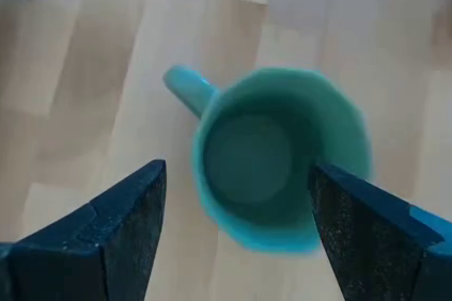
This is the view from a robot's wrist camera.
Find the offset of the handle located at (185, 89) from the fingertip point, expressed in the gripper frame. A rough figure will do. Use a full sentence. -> Measured from the fingertips in the gripper frame, the handle located at (185, 89) lies 1 in left, 0 in up and 3 in forward.
